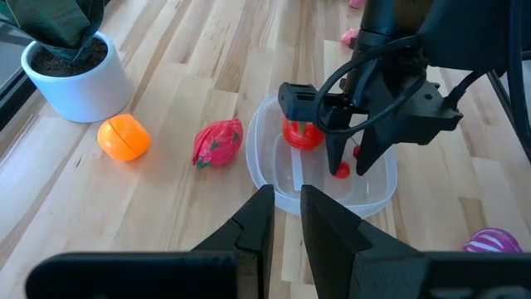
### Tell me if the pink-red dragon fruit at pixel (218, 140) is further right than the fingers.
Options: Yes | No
No

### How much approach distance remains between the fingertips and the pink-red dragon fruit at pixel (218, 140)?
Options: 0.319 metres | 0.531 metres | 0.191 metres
0.191 metres

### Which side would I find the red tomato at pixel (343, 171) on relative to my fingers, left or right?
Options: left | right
right

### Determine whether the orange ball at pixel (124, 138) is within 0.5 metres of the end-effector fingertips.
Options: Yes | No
Yes

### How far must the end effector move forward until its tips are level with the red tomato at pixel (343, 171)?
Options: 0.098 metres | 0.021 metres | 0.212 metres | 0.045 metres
0.212 metres

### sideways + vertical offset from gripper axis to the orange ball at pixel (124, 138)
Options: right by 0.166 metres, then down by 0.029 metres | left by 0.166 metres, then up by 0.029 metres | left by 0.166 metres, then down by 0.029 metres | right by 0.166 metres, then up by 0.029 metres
left by 0.166 metres, then down by 0.029 metres

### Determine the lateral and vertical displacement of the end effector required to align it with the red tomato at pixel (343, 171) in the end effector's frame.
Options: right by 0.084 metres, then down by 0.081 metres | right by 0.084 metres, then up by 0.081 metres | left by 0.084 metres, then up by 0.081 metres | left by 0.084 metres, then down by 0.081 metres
right by 0.084 metres, then down by 0.081 metres

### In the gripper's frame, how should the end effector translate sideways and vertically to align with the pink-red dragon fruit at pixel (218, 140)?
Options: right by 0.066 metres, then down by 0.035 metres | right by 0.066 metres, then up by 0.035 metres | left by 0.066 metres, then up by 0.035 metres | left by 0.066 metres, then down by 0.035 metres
left by 0.066 metres, then down by 0.035 metres

